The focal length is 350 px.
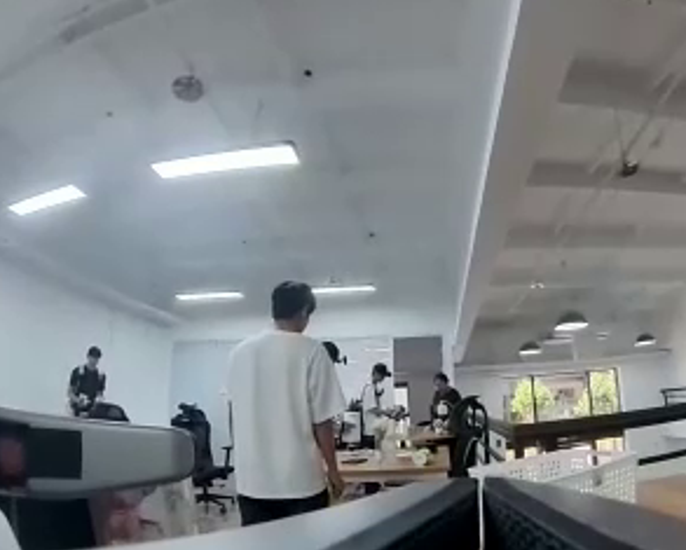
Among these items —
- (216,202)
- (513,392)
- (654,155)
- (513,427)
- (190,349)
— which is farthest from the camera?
(190,349)

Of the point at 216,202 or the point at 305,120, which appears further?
the point at 216,202

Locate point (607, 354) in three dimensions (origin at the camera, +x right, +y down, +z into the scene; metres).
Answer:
(5.315, 1.628, 5.730)

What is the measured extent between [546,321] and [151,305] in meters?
8.09

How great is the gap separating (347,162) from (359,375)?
363.8cm

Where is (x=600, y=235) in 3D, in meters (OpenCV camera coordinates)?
(4.062, -0.749, 4.676)

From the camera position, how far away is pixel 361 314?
21.127 ft

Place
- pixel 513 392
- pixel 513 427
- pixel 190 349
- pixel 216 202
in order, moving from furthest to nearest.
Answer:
pixel 190 349 → pixel 513 392 → pixel 216 202 → pixel 513 427

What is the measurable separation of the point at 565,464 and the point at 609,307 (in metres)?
7.21

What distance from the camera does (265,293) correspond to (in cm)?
694.7

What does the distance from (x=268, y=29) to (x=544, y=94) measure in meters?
2.36

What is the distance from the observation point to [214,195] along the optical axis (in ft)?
16.05

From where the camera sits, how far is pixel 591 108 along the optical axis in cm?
270.1

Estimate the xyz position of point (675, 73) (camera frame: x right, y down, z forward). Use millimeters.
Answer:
(2645, -1901, 1947)

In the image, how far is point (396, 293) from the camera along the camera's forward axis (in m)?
6.44

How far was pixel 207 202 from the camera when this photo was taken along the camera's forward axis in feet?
16.59

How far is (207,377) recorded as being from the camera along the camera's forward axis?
6750 millimetres

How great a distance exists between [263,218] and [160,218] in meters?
1.62

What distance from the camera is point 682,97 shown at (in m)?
2.10

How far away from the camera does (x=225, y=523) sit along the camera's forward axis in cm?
329.6

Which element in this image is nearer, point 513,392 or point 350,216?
point 350,216

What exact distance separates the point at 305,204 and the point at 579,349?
587.0cm
